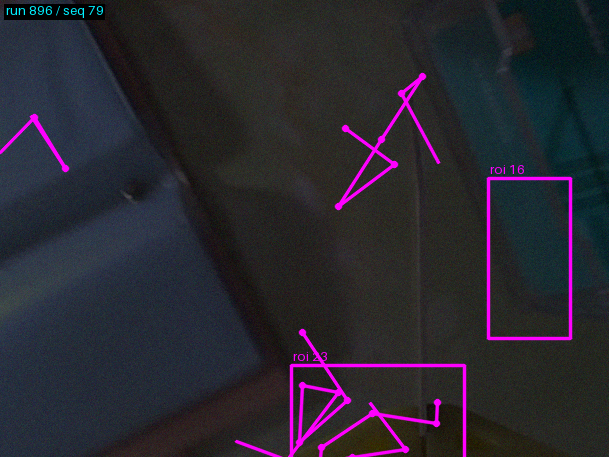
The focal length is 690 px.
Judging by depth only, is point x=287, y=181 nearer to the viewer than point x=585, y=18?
No.
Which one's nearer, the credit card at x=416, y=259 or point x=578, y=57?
Point x=578, y=57.
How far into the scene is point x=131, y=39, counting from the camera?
22.4 cm.
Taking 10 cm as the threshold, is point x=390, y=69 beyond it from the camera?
Yes.
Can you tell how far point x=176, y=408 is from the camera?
22.7 cm.
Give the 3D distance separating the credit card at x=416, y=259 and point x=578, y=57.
8.4 cm.
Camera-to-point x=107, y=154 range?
21.7 cm.
